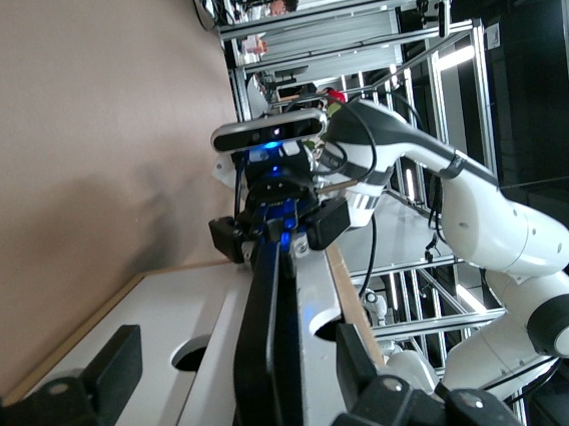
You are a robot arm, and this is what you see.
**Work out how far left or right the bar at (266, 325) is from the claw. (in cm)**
1.2 centimetres to the right

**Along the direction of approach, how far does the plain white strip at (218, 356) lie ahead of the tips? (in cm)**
Around 4.2 centimetres

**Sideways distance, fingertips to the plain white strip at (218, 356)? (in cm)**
1.4 centimetres to the left

